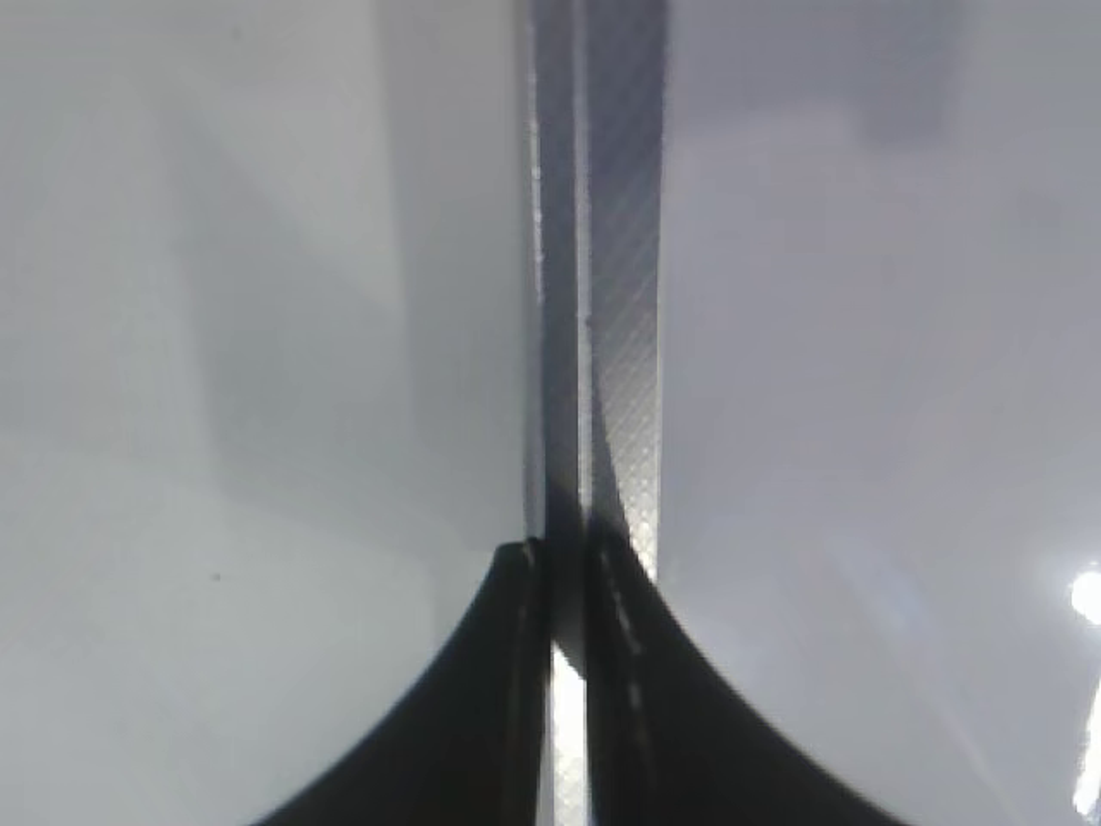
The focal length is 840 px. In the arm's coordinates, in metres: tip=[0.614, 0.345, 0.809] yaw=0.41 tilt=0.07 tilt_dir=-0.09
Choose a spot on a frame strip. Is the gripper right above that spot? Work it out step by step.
Frame strip: at (620, 346)
Spot straight below the gripper: (562, 545)
Offset right in the picture ≈ 0.008 m
Offset up in the picture ≈ 0.034 m
Picture right, in the arm's axes = (cos(yaw), sin(yaw)) = (cos(0.41), sin(0.41)) = (0.917, 0.399)
Picture up, in the arm's axes = (-sin(yaw), cos(yaw)) = (-0.399, 0.917)
Move = offset right × picture right + offset up × picture up = 0.008 × (0.917, 0.399) + 0.034 × (-0.399, 0.917) = (-0.006, 0.034) m
Target = tip + move = (0.614, 0.345) + (-0.006, 0.034) = (0.608, 0.379) m
Length of the move = √((-0.006)² + 0.034²) = 0.035 m
Lined up (within 0.02 m)? 0.035 ≥ 0.02, so no
